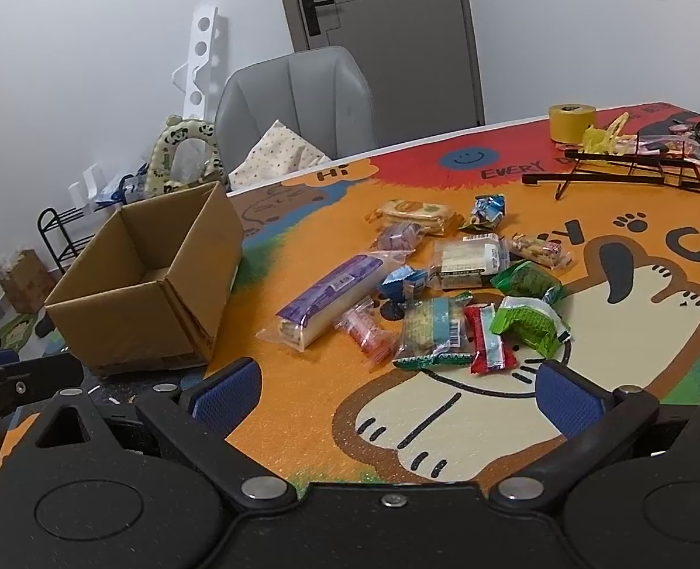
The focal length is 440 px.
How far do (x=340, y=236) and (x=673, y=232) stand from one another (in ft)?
1.25

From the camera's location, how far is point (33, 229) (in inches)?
83.83

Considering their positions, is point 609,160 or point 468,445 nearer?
point 468,445

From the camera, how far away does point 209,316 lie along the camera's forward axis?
1.261ft

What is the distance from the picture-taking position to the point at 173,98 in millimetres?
1874

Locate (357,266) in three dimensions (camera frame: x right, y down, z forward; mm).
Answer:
(6, -16, 406)

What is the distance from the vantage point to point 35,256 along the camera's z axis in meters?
2.16

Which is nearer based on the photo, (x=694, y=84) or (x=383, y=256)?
(x=383, y=256)

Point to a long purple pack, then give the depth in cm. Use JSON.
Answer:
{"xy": [334, 296], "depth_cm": 38.3}

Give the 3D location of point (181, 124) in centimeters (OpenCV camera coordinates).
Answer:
(-70.3, -63.6, 161.8)

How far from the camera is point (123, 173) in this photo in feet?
6.69

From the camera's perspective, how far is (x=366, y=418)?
0.994 feet

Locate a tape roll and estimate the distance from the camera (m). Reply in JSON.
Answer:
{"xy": [571, 120], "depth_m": 0.573}

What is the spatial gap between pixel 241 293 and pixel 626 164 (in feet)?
1.74

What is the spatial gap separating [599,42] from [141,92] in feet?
6.42

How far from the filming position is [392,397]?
0.31 meters

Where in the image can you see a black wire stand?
(633, 170)

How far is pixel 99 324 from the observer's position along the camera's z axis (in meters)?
0.35

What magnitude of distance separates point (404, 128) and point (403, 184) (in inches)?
64.75

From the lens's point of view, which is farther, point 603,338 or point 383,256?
point 383,256
